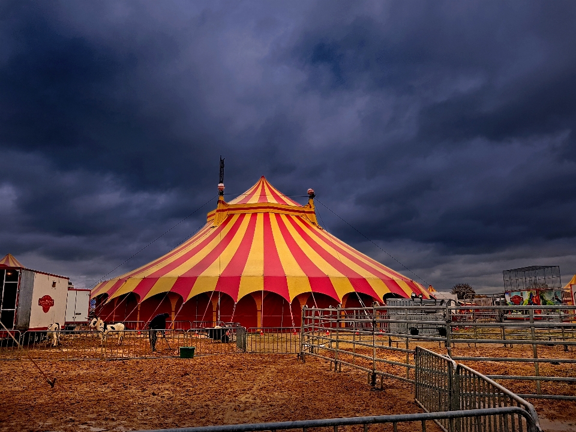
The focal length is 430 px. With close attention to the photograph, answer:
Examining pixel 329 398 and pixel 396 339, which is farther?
pixel 396 339

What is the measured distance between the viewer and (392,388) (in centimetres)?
773

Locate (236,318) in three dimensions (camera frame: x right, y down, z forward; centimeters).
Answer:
(-217, 432, 1800)

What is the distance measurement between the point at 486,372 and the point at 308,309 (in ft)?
14.3

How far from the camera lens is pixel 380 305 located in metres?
18.0

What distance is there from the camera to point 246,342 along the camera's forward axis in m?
12.9

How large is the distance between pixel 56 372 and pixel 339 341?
6109 mm

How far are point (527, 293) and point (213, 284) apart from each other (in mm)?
24612

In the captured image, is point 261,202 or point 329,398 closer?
point 329,398

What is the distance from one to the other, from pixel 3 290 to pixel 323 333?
1101 centimetres

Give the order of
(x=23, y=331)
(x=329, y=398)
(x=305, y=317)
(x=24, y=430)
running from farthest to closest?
(x=23, y=331) > (x=305, y=317) > (x=329, y=398) > (x=24, y=430)

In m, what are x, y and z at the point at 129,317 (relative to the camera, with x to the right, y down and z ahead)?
(-7.16, 4.61, 19.31)

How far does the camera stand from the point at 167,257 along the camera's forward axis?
22.6 metres

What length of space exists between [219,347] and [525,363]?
861 centimetres

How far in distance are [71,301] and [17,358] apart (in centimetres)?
812

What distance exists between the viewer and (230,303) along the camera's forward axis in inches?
718

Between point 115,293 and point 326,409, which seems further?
point 115,293

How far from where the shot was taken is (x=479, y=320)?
65.3 ft

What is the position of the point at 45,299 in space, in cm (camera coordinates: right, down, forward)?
(-843, 289, 1484)

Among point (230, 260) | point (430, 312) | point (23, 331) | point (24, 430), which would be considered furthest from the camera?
point (230, 260)

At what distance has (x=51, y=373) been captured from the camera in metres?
9.11

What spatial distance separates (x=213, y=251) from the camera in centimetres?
2091

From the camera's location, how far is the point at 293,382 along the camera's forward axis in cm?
815
